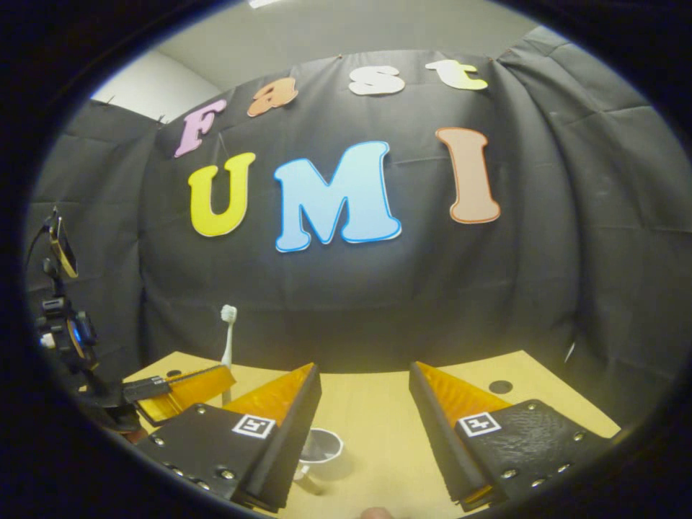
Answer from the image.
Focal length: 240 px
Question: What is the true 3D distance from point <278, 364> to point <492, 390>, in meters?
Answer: 0.562 m

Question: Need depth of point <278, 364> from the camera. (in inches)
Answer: 23.4 in

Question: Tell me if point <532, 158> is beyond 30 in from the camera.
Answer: no

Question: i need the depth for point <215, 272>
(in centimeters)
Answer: 65.2 cm

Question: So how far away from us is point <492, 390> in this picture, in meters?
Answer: 0.310 m

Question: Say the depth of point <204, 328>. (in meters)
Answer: 0.668 m

